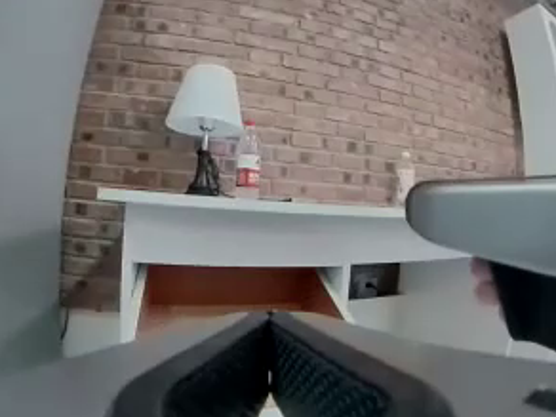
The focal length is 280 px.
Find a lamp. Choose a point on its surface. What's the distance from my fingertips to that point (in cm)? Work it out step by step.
Where the fingertips would meet: pixel (278, 305), depth ≈ 11.0 cm
Lamp: pixel (206, 113), depth ≈ 68.7 cm
Forward = object depth - fingertip depth = 68.7 - 11.0 = 57.7 cm
Right of the fingertips ≈ -13.6 cm
Down from the fingertips ≈ -20.3 cm
Distance = √(forward² + right² + down²) = √(57.7² + (-13.6)² + (-20.3)²) = 62.7 cm
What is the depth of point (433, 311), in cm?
81.2
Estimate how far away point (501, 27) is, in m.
1.40
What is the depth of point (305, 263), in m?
0.40
